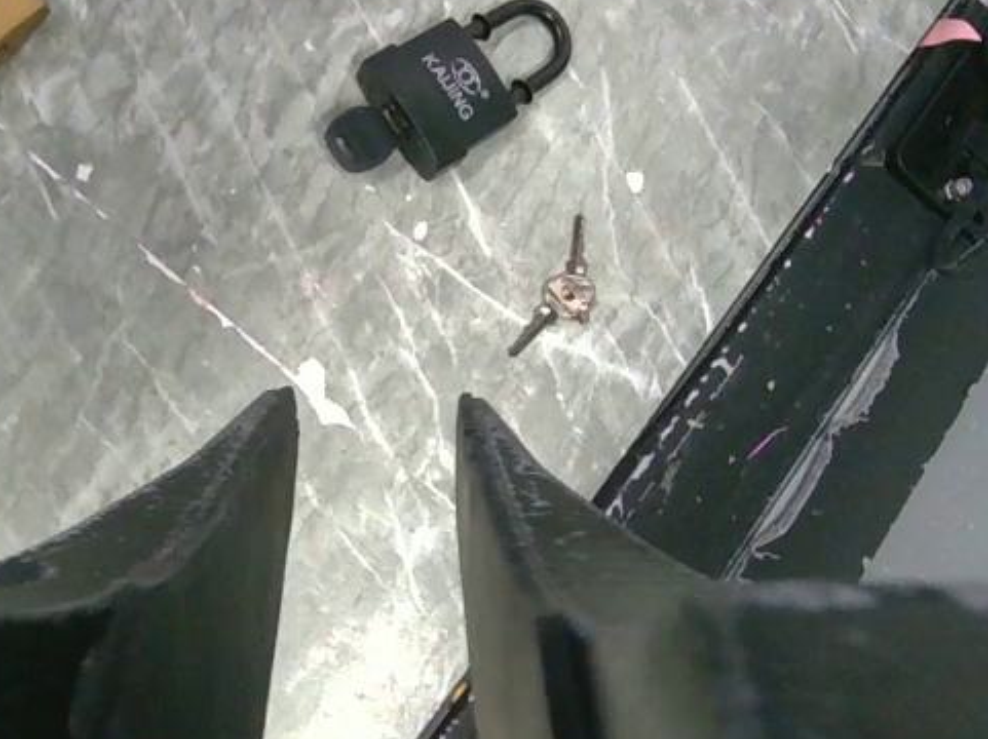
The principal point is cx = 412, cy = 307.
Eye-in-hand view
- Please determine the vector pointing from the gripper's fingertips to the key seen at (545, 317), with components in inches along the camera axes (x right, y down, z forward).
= (2.6, -0.5, 9.6)
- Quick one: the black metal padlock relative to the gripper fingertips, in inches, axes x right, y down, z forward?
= (0.7, -4.1, 8.7)
